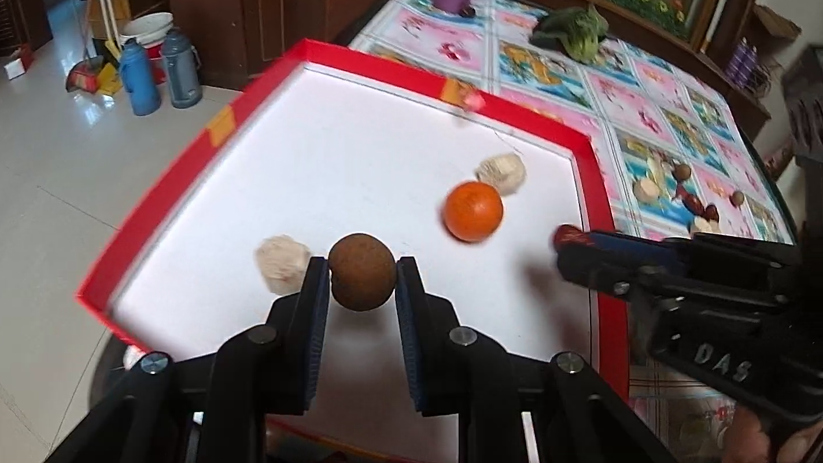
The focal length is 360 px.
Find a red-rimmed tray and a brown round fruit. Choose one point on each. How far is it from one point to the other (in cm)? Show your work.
Red-rimmed tray: at (611, 329), depth: about 14.5 cm
Brown round fruit: at (362, 271), depth: about 11.0 cm
Gap across the image: about 14.5 cm
Depth gap = 14.5 - 11.0 = 3.5 cm
Total distance = sqrt(gap across the image^2 + depth gap^2) = sqrt(14.5^2 + 3.5^2) = 14.9 cm
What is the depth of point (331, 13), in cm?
133.0
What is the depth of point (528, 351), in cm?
14.9
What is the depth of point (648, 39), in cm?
97.5
